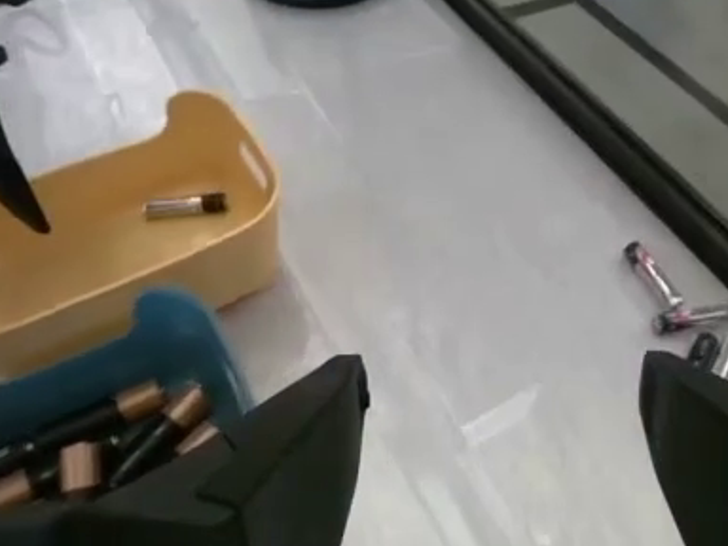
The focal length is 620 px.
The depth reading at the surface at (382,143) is 0.393 m.
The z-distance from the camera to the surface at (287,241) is 0.347 m.
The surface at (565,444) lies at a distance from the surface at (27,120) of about 0.376 m.
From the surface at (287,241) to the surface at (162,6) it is 0.259 m.
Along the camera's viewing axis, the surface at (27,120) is 0.415 m out.
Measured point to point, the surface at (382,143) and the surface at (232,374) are 0.201 m apart.
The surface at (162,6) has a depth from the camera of 0.492 m.
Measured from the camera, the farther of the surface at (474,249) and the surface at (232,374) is the surface at (474,249).
